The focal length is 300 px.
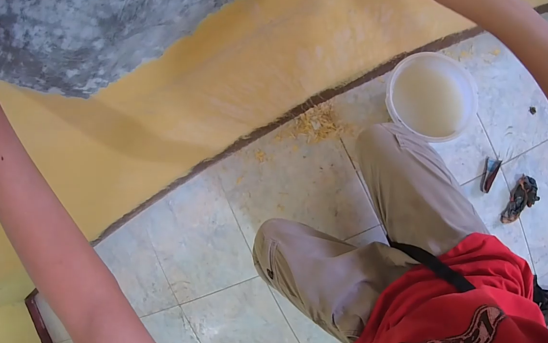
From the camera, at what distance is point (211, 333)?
1.00m

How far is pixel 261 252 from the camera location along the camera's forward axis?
663 millimetres

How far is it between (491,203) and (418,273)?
441mm

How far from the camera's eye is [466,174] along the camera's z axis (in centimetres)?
70.8

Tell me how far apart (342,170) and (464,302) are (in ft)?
1.95

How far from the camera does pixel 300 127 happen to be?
0.86m

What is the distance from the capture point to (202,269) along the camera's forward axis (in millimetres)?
997

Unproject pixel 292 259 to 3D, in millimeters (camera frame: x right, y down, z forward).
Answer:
(35, 182, 596)

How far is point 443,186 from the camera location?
0.47m

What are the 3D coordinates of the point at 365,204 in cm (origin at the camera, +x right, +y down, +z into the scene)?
(26.0, 9.4, 81.0)

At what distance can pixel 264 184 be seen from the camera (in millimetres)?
899

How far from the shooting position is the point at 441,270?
0.41m

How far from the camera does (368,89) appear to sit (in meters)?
0.81

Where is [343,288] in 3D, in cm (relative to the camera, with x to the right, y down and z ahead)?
(12.9, 22.4, 52.6)

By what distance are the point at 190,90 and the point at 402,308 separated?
499 millimetres

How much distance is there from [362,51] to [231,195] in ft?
1.93

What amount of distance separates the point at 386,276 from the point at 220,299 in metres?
0.66
